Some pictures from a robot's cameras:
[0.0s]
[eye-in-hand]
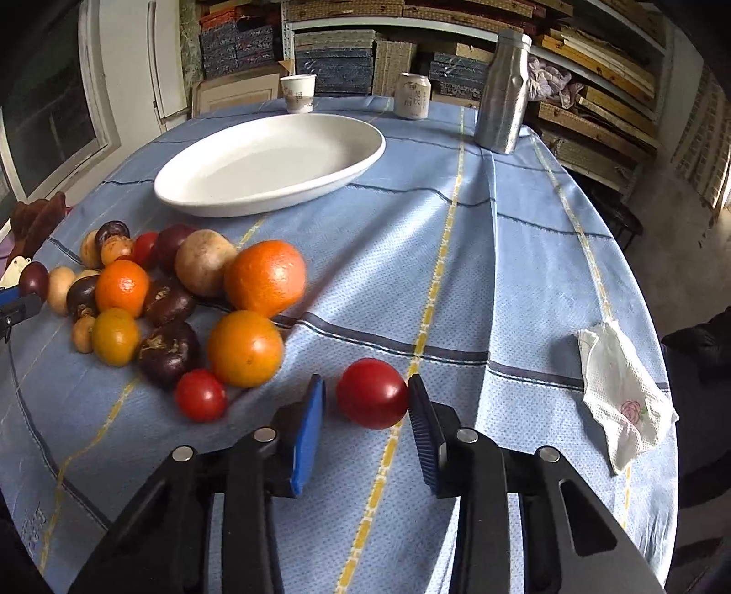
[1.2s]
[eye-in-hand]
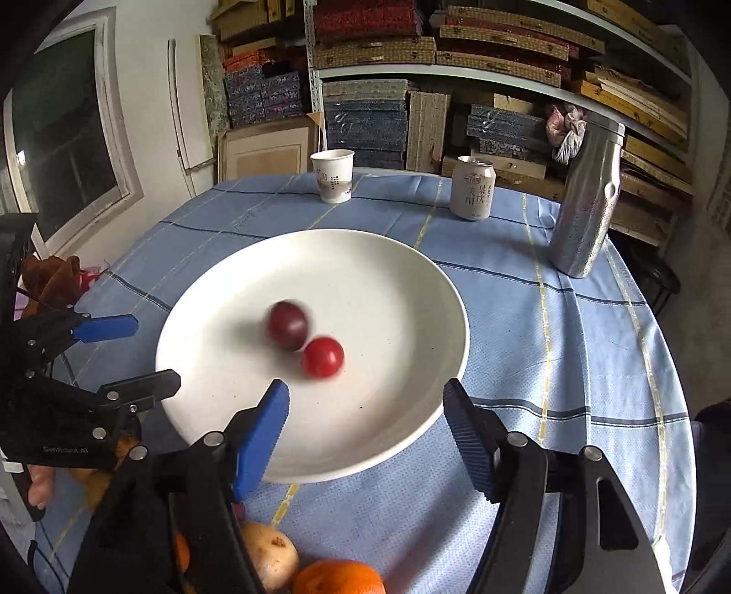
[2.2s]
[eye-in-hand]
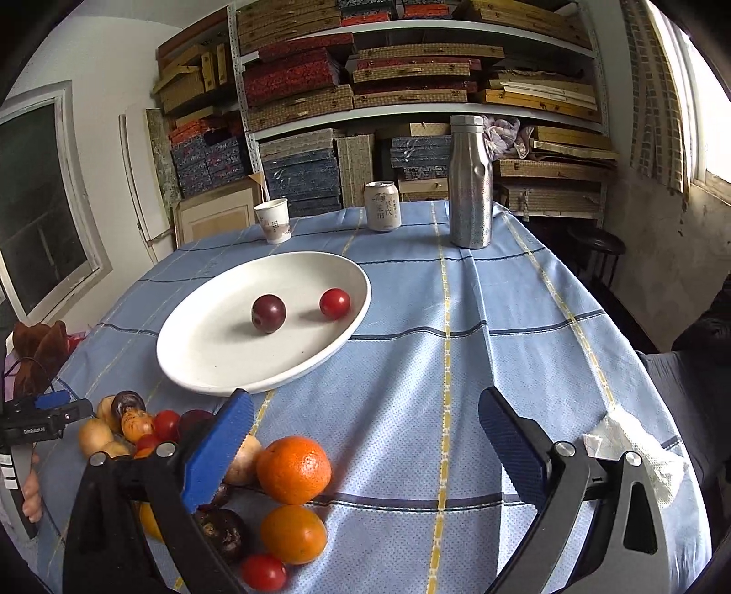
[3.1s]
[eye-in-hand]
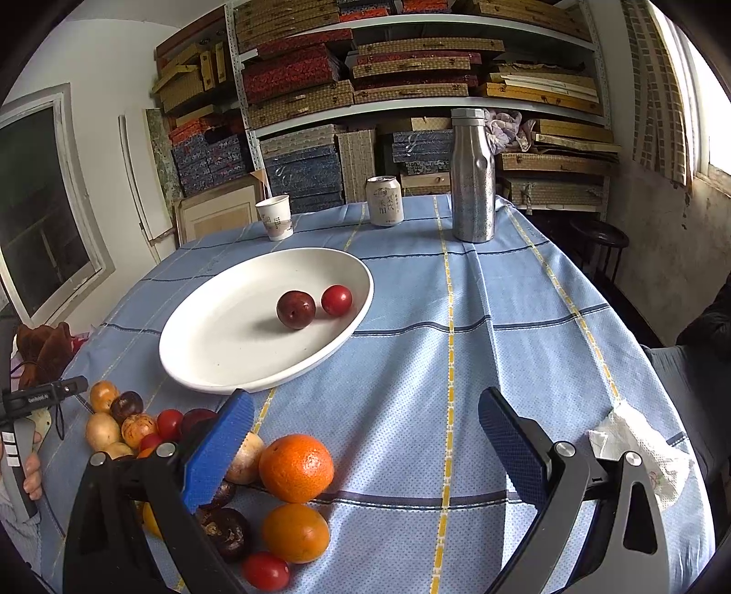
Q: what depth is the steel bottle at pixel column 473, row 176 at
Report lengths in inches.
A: 14.0 in.
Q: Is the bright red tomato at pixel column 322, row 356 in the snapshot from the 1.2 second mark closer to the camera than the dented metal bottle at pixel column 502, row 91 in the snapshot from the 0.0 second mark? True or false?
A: True.
